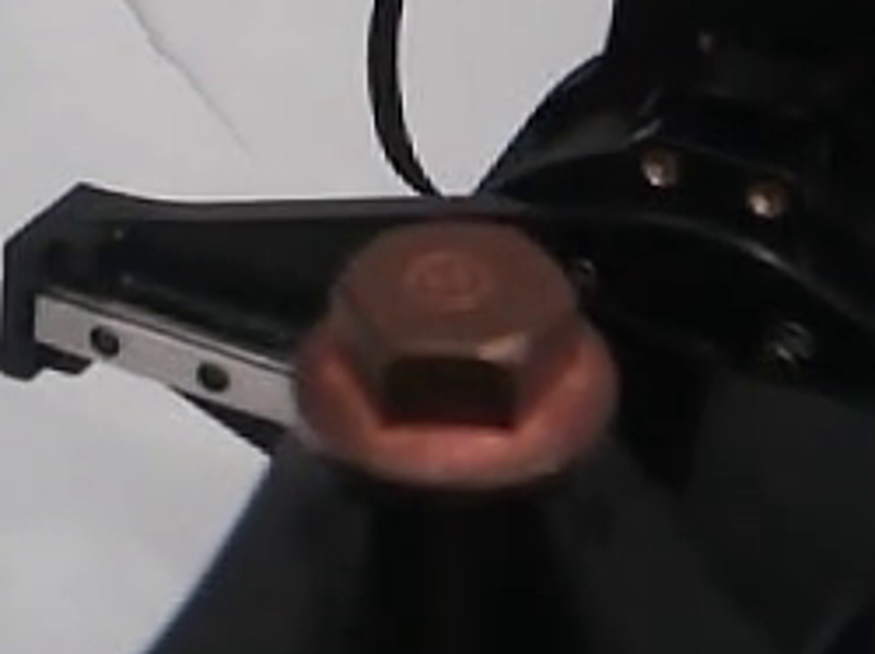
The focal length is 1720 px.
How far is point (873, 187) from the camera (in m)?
0.198
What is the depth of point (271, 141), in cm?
82.8
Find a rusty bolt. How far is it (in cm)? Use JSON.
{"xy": [460, 368], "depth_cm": 9.5}
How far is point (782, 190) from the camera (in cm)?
18.6
